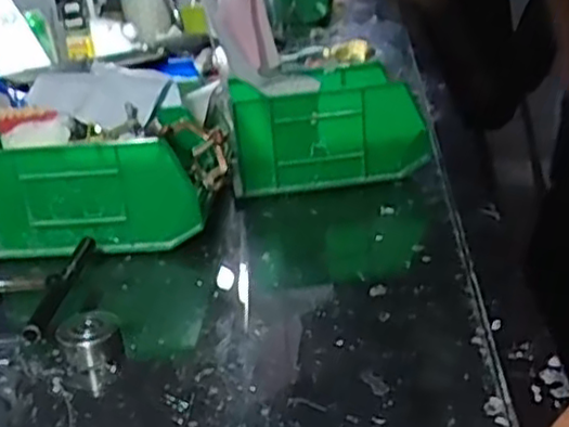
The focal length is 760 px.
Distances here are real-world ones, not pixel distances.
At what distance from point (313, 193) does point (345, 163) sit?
0.122 feet

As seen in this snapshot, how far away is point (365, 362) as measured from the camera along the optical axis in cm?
40.7

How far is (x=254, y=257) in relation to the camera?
0.67 meters

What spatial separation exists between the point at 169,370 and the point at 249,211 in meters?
0.25

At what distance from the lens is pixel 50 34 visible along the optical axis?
116.7 cm

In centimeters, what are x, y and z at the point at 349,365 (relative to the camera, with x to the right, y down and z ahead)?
(3.4, 8.1, 40.8)

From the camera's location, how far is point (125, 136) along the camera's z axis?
22.84 inches

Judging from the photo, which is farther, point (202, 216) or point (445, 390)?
point (202, 216)

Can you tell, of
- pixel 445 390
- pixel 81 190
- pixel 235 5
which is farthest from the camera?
pixel 235 5

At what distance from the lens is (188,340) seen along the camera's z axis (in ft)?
1.46

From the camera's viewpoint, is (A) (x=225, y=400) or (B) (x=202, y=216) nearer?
(A) (x=225, y=400)

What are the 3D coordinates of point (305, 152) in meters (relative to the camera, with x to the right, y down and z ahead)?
(0.017, -0.051, 0.641)

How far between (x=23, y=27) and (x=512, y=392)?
0.91m

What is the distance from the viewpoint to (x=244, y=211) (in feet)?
2.13

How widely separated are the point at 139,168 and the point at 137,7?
934 millimetres

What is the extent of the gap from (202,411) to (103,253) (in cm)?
21.5

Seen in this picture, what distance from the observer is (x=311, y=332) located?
440 millimetres

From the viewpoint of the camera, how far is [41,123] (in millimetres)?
559

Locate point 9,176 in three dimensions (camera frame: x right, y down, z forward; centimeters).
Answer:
(-20.0, -2.7, 54.7)

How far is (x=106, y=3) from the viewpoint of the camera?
142.0 cm

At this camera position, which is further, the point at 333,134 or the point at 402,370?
the point at 333,134

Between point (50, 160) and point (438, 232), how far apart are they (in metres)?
0.28

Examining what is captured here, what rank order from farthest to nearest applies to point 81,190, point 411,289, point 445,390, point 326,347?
point 81,190 > point 411,289 > point 326,347 > point 445,390
